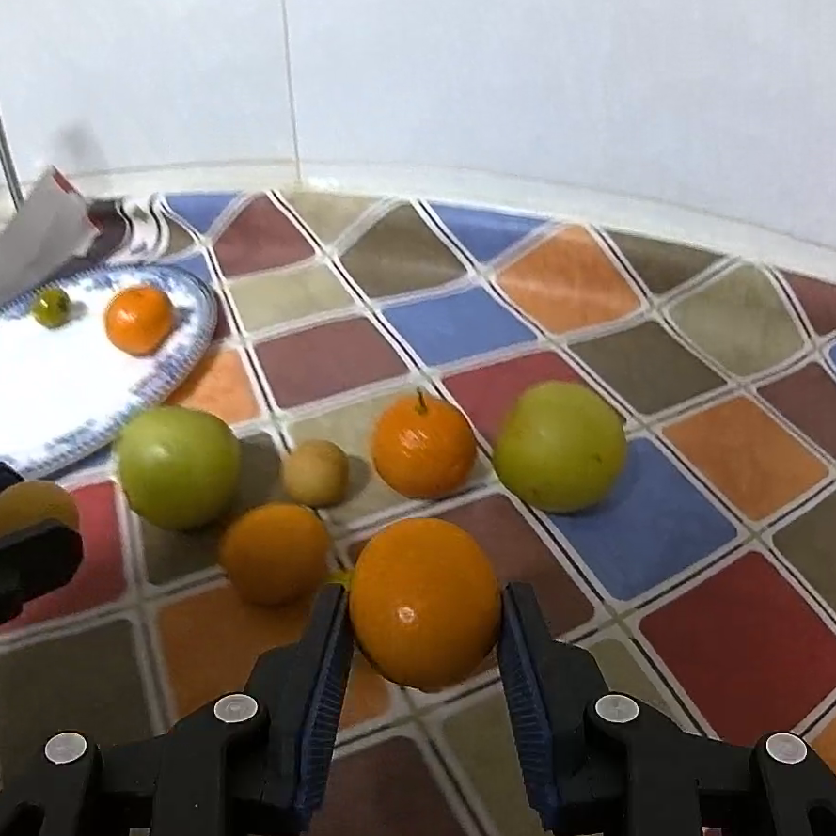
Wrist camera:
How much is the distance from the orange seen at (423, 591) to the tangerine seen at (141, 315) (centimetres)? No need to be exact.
Approximately 26 cm.
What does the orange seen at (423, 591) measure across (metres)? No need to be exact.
Approximately 0.03 m.
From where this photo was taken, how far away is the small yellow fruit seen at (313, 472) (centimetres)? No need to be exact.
Approximately 22 cm.
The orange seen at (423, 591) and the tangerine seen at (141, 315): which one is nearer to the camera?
The orange.
